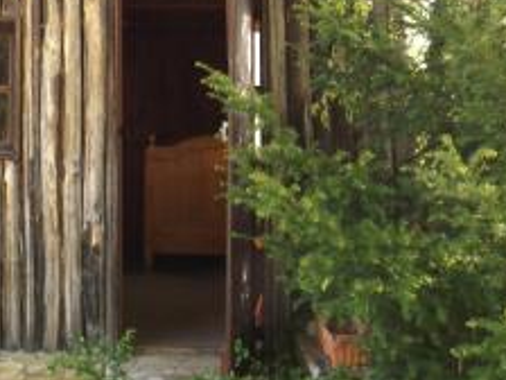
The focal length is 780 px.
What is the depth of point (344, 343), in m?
4.145
